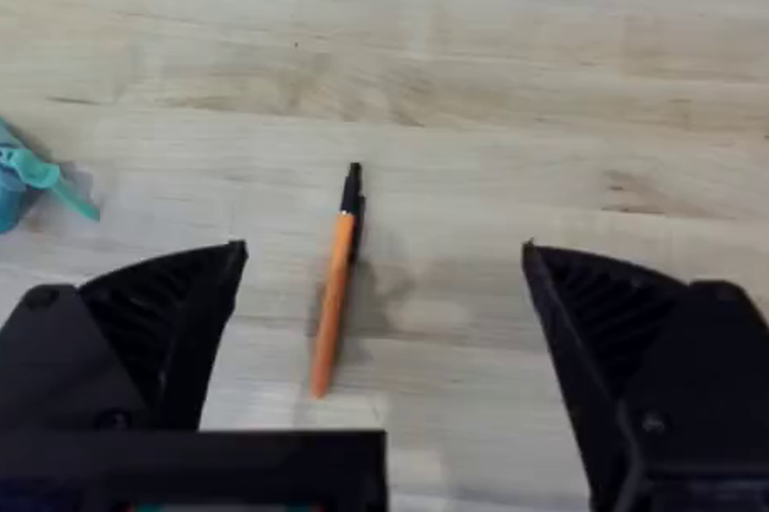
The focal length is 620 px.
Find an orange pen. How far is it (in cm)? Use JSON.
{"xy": [349, 217], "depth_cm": 38.5}
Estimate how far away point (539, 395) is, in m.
0.375
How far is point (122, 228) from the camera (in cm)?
39.8
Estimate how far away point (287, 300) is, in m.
0.388
